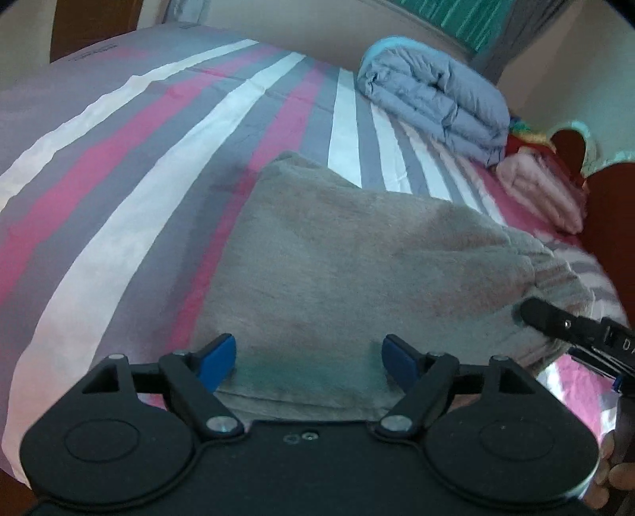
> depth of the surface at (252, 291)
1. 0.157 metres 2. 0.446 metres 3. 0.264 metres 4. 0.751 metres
1
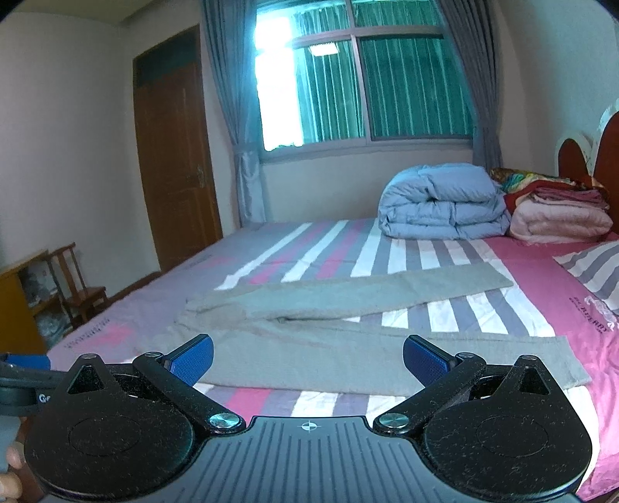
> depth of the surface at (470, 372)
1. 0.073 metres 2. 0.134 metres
1
